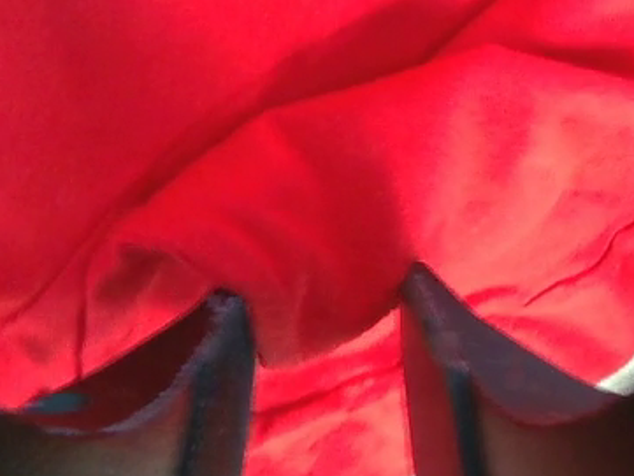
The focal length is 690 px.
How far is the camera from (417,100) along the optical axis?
132 mm

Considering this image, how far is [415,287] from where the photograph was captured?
12.5cm

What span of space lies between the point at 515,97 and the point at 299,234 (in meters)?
0.052

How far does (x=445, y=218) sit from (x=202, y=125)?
0.052 meters

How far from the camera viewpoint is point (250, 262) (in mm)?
129

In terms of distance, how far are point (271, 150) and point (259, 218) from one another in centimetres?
1.3

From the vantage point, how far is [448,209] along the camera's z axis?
0.140 meters

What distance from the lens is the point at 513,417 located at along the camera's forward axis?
63 millimetres

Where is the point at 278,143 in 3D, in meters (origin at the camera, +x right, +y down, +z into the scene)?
(-0.007, -0.018, 0.132)

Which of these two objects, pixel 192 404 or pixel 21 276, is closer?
pixel 192 404

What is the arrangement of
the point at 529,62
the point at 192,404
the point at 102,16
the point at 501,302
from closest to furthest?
the point at 192,404 < the point at 102,16 < the point at 529,62 < the point at 501,302

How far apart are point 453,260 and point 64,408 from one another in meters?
0.097

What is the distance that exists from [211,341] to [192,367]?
1.0cm

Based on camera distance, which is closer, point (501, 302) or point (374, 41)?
point (374, 41)

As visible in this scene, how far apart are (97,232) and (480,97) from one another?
0.079m

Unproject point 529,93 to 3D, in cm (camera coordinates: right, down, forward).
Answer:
(4.4, -3.0, 13.8)

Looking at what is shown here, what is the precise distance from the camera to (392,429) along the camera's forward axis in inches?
8.35

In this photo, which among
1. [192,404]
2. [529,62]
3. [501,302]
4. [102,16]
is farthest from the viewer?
[501,302]

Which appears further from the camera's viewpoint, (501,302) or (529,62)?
(501,302)

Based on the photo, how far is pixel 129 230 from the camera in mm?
129

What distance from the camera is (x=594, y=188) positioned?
169 mm

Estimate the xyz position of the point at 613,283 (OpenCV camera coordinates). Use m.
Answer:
(0.093, 0.014, 0.214)

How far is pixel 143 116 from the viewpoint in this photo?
0.126 meters
